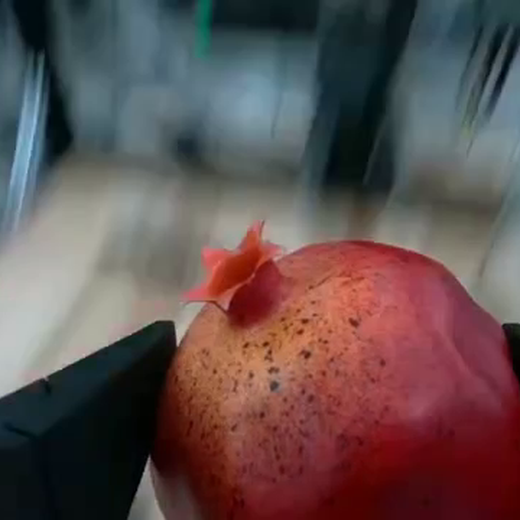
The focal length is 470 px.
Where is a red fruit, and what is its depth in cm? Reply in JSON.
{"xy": [343, 409], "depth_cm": 6.8}
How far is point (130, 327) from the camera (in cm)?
44.4
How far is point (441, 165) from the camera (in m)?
0.69
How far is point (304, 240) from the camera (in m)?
0.55
